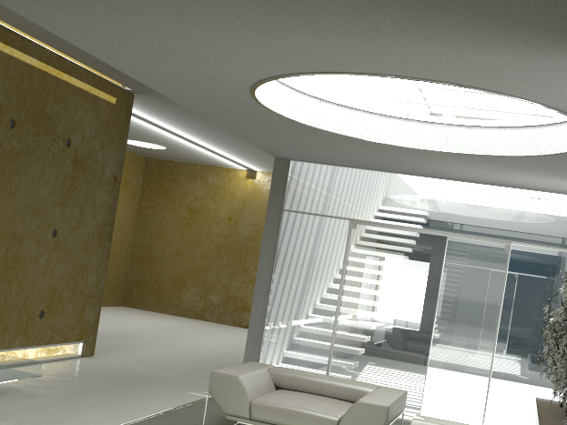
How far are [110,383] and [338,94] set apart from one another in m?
3.92

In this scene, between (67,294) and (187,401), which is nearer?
(187,401)

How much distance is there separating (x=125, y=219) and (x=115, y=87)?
25.6ft

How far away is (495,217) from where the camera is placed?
339 inches

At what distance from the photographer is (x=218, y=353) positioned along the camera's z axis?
477 inches

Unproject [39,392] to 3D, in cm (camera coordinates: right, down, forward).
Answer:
(-223, 165, 744)

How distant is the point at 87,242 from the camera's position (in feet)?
31.7

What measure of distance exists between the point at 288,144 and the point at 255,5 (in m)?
4.34

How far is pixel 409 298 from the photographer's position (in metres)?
8.76

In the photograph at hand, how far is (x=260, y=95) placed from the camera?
613 cm

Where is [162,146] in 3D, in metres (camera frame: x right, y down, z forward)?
(-2.25, -1.23, 15.33)

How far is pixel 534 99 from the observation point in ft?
15.4

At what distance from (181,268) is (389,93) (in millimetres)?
11557

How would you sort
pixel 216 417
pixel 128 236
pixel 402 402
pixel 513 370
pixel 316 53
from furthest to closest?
pixel 128 236 > pixel 513 370 > pixel 216 417 > pixel 402 402 > pixel 316 53

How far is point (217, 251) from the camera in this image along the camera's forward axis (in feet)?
56.3

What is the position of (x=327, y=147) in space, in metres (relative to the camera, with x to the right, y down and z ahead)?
(0.43, -0.63, 7.99)

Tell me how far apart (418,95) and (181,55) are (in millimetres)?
2064

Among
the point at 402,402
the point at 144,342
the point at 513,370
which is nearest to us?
the point at 402,402

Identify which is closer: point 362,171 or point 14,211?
point 14,211

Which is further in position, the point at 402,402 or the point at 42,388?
the point at 42,388

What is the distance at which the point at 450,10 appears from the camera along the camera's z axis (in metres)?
3.44

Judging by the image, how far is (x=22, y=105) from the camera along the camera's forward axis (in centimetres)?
820

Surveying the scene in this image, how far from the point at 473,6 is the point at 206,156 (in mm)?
12894
